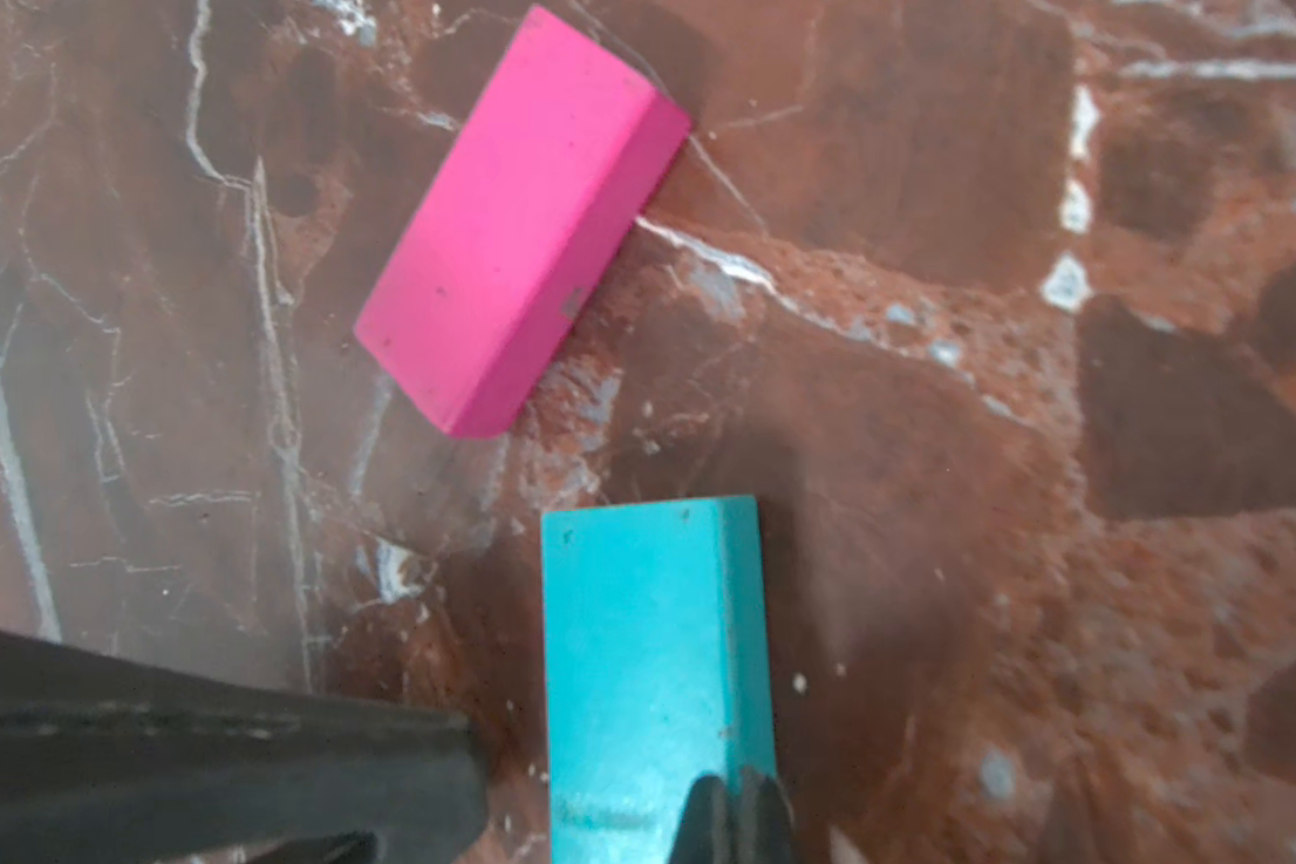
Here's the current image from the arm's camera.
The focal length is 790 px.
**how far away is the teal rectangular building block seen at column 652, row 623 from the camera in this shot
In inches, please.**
The depth is 4.1 inches.

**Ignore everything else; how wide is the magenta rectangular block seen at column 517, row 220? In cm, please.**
3.2 centimetres, roughly.

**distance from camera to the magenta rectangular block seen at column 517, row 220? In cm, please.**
It's about 12.3 centimetres away.

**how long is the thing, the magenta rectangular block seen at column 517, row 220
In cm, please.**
It's 6.0 centimetres long.

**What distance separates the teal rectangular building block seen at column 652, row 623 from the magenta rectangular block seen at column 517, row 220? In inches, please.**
It's about 2.4 inches.

